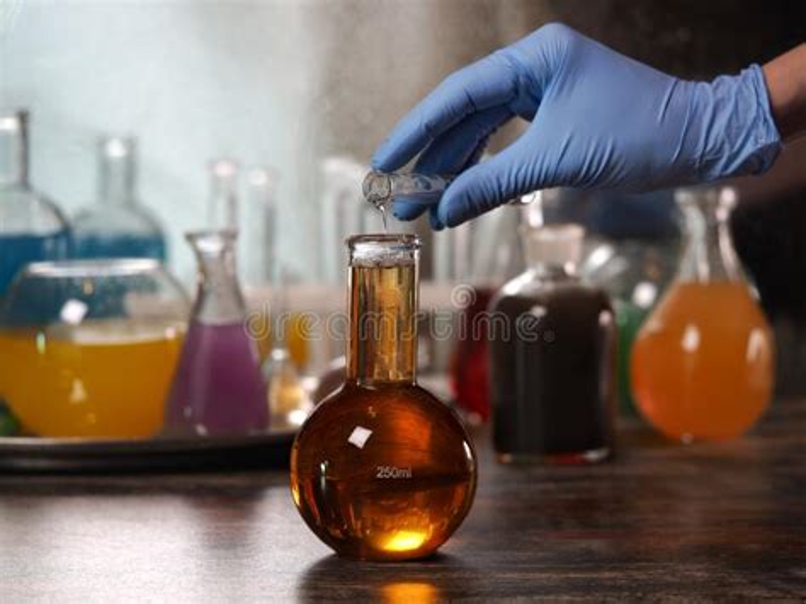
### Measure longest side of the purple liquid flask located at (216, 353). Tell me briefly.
0.113 m.

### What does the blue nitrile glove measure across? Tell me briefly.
The blue nitrile glove: about 0.077 m.

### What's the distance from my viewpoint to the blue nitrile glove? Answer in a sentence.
The camera is 1.060 m from the blue nitrile glove.

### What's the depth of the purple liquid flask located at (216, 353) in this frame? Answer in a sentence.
I'd estimate 1.195 m.

